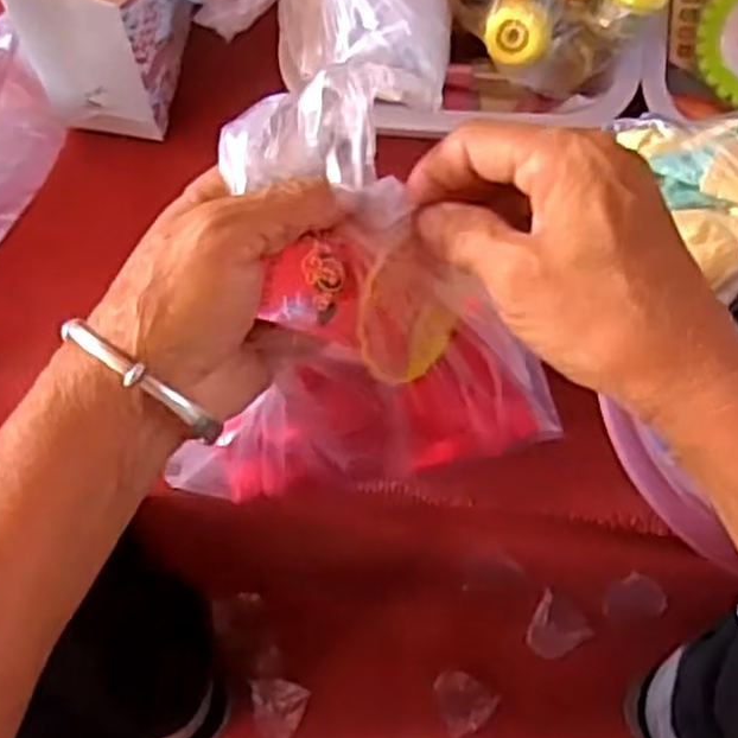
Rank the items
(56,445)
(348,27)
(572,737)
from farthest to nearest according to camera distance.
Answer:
(572,737) → (348,27) → (56,445)

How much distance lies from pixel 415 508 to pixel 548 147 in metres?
0.434

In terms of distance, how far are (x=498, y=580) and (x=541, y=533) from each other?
50 millimetres

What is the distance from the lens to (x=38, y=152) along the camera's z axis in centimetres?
60.5

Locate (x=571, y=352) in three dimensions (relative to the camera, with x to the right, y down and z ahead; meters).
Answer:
(0.059, -0.005, 0.269)

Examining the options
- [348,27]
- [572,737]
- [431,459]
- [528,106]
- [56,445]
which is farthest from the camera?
[572,737]

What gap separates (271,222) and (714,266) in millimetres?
231

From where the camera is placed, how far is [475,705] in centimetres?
69.6

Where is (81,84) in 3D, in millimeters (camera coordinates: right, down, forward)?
(-177, -175, 548)

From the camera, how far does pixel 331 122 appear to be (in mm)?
300

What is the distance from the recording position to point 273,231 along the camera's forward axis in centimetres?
29.0

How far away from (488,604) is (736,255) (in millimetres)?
389

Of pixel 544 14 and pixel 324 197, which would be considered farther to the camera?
pixel 544 14

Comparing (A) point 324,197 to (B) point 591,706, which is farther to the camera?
(B) point 591,706

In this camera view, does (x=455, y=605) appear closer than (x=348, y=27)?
No

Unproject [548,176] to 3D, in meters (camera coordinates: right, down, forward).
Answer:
(0.055, -0.059, 0.277)

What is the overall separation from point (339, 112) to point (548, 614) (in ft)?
1.704

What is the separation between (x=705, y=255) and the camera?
422 mm

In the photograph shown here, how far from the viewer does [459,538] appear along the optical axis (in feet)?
2.234

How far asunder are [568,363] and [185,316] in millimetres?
118

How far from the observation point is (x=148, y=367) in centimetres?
28.4

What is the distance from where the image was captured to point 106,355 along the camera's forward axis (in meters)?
0.285

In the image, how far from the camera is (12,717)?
0.955 feet
